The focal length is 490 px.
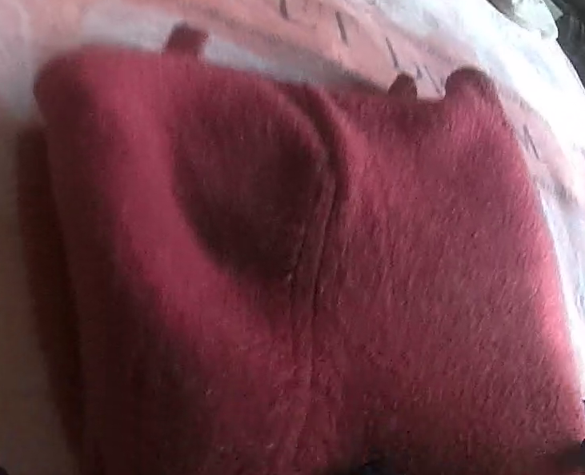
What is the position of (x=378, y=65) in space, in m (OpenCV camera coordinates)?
(0.065, -0.123, 0.334)

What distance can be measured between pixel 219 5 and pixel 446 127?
152 mm

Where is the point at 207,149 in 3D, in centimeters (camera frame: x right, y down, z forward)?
(-2.4, -2.6, 14.0)

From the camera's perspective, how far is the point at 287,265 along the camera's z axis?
130 mm

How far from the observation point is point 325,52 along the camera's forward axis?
0.304 m

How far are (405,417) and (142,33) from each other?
0.686 feet

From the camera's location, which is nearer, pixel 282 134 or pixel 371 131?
pixel 282 134

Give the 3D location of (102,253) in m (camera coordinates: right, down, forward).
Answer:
(-0.044, 0.003, 0.110)

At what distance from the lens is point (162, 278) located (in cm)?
10.9

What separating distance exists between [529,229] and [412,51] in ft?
0.755

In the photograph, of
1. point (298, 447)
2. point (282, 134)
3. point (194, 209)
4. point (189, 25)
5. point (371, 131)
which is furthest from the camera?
point (189, 25)

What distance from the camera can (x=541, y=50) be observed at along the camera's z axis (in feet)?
2.338

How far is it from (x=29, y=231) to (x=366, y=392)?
0.121 m

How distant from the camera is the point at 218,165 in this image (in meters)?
0.139

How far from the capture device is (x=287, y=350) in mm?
117

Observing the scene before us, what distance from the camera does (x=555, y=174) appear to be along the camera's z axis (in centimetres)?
45.3

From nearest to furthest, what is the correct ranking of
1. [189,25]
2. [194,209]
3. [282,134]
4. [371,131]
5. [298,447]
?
[298,447] < [194,209] < [282,134] < [371,131] < [189,25]

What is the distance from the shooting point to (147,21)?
0.765ft

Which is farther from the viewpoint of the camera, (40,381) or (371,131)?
(371,131)

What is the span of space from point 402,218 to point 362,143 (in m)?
0.030

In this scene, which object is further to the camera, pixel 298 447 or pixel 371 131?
pixel 371 131

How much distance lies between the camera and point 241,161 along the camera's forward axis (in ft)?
0.468

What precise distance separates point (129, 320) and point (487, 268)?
129mm
